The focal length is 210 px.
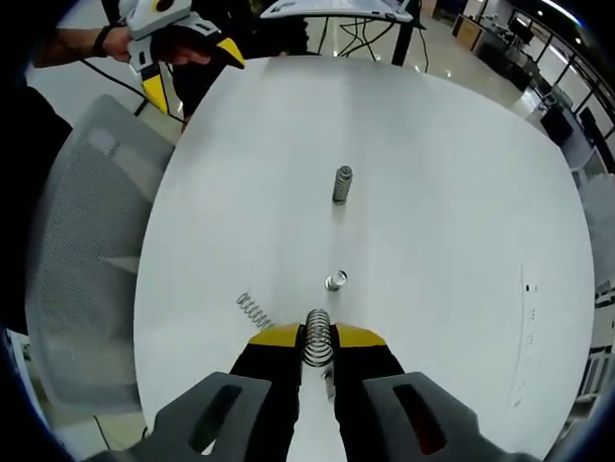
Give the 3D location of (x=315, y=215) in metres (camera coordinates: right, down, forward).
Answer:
(0.008, -0.018, 0.239)

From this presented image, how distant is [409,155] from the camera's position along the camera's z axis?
0.266m

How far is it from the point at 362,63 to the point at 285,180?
1.170ft

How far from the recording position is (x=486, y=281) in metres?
0.206

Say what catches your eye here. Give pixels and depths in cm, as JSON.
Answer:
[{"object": "spring", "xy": [316, 335], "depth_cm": 10.9}]

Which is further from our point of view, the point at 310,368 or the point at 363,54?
the point at 363,54

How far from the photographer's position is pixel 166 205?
9.86 inches

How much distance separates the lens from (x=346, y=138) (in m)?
0.275

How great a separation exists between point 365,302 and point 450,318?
0.112m

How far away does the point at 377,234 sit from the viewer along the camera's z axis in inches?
9.06

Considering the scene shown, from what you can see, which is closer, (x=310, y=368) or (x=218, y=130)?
(x=310, y=368)

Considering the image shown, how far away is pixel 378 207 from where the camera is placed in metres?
0.241

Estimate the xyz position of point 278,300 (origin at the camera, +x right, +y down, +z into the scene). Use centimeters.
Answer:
(-3.0, 7.1, 21.0)

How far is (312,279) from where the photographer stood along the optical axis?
0.711 feet

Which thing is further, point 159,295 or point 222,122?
point 222,122

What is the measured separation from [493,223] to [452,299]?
5.65 inches

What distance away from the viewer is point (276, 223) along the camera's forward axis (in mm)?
237

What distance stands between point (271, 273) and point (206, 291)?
78 millimetres
